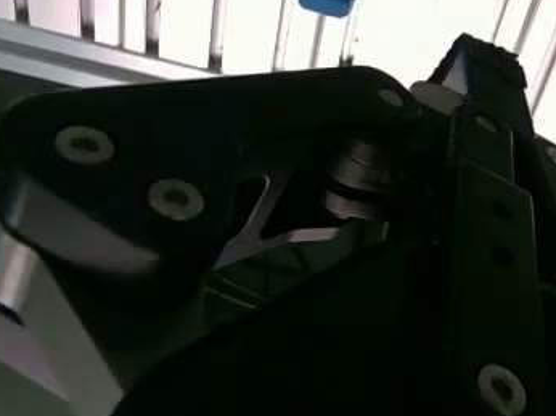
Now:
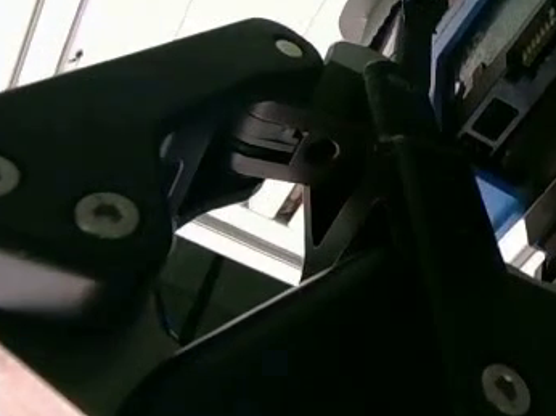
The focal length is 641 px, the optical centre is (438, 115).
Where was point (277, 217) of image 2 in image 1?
hidden
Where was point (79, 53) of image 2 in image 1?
[159, 3]
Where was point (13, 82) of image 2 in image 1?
[122, 38]
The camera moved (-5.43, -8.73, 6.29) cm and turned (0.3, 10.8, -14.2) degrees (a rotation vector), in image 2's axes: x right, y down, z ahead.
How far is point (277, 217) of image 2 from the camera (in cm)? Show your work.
In image 1: hidden, so can't triangulate
Depth by eye ≈ 33.1 cm
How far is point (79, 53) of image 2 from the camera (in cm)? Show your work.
In image 1: (159, 3)
Lens distortion: small
Corrected for the turn = (159, 3) rotated by (-0.3, -10.8, 14.2) degrees = (44, -93)
Parallax in y = -93 − 53 = -146 px
Pixels from centre = -93 − 115 = -208 px
Depth = (focal length × move down − pixels from centre × move ahead) ÷ parallax = (641 × (-8.73) − (-208) × 6.29) ÷ (-146) = (-5595.93 − (-1308.32)) ÷ (-146) = -4287.61 ÷ (-146) = 29.4 cm
